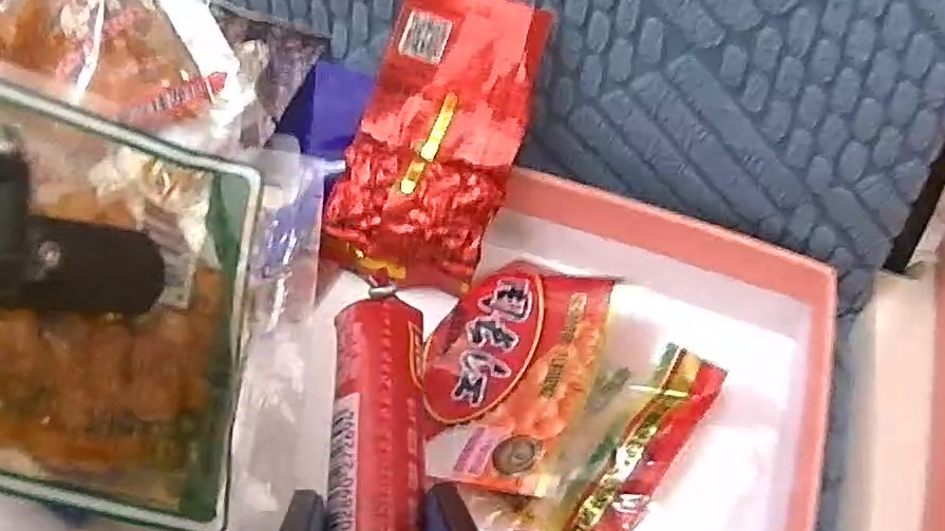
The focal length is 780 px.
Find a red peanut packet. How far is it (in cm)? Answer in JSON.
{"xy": [531, 385], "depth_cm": 20.2}
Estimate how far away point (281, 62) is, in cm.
25.8
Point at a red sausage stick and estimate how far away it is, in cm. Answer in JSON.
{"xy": [373, 501], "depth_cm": 13.2}
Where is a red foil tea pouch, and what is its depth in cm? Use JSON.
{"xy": [431, 143], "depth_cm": 23.7}
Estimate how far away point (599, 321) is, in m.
0.206
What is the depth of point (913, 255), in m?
0.232
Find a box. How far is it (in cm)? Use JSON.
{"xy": [816, 406], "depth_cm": 18.8}
